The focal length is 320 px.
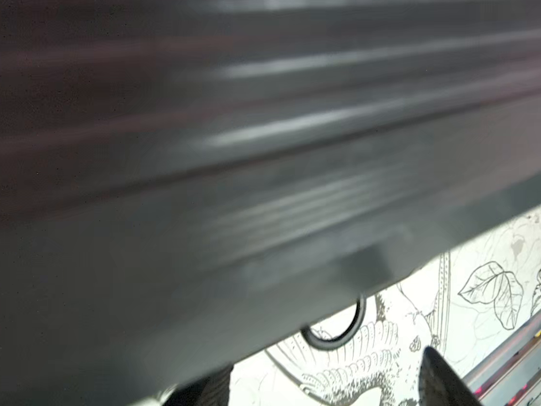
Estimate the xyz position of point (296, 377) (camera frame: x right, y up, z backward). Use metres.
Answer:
(0.013, -0.073, -0.151)

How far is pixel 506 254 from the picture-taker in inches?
7.36

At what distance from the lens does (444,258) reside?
0.558 feet

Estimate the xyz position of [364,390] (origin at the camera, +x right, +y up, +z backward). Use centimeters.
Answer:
(4.9, -8.9, -16.5)

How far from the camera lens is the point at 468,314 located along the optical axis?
7.21 inches

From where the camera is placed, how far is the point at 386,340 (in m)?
0.17

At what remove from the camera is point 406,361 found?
0.17 meters

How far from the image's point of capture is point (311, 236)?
0.03 meters

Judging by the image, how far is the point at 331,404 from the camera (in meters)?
0.16

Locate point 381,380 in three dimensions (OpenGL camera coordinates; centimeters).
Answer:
(5.9, -8.7, -16.8)

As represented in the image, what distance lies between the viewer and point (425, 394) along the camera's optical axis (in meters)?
0.09

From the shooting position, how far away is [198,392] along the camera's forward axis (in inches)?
3.24
